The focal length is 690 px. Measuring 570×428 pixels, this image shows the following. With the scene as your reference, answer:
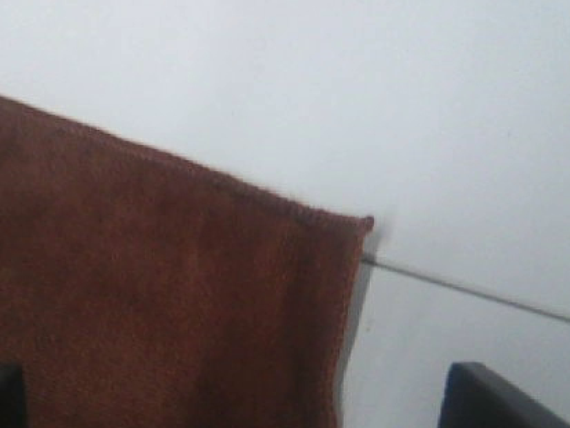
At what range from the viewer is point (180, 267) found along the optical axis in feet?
0.680

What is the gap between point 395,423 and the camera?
0.188m

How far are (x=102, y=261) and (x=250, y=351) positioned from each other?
0.053 metres

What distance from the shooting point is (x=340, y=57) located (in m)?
0.225

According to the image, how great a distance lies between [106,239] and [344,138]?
0.080 metres

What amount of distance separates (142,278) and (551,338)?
11.7 cm

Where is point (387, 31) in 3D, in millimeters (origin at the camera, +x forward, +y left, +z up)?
(227, -32, 59)

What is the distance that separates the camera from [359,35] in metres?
0.227

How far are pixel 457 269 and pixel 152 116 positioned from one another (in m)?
0.104

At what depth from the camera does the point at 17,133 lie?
0.718 ft

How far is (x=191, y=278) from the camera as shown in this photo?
206mm

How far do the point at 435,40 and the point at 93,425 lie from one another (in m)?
0.157

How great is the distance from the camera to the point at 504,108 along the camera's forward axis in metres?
0.219

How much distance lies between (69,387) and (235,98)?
101 mm

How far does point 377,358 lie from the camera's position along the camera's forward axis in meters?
0.195

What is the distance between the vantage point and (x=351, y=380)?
19.3 cm

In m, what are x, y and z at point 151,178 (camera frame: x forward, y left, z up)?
(0.215, 0.042, 0.011)

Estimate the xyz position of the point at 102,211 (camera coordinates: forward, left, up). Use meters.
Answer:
(0.212, 0.057, 0.001)
